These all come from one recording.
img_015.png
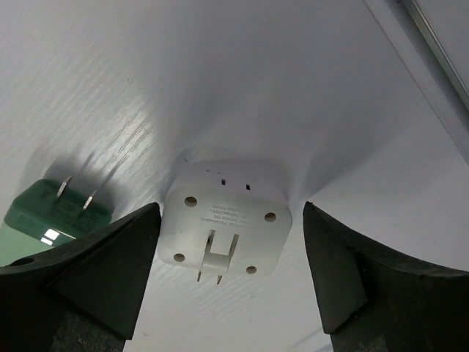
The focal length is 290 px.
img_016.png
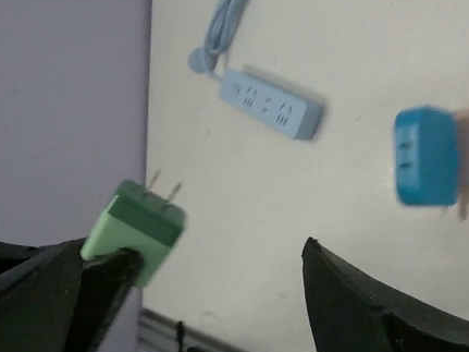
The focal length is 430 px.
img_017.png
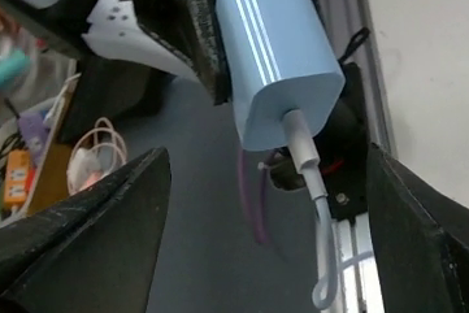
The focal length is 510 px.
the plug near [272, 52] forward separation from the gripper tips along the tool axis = 16 mm
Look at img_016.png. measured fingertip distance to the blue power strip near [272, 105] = 391 mm
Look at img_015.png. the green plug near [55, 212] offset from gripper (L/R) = Left by 80 mm
